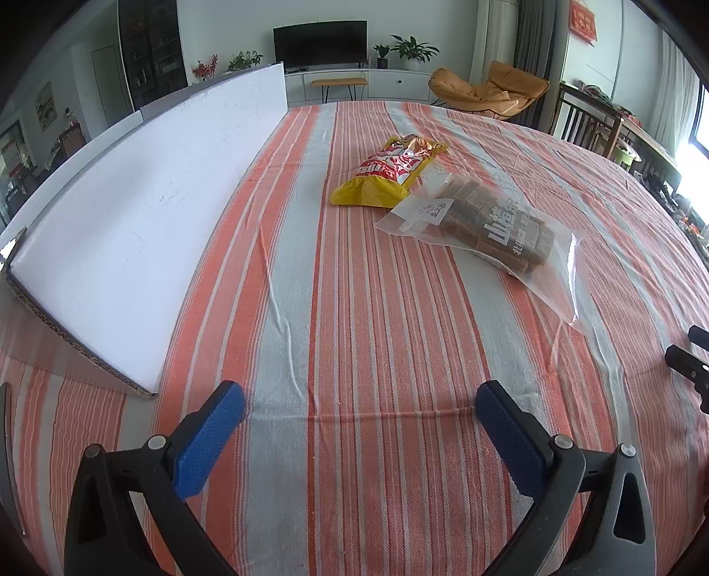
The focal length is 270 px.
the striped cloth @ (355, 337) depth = 0.129 metres.
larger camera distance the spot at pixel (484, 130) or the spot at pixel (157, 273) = The spot at pixel (484, 130).
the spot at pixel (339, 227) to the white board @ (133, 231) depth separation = 0.086 metres.
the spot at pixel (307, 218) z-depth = 0.185 metres.
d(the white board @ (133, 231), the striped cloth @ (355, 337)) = 0.121 metres.
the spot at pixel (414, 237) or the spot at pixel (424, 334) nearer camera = The spot at pixel (424, 334).
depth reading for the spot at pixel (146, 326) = 0.105 metres.
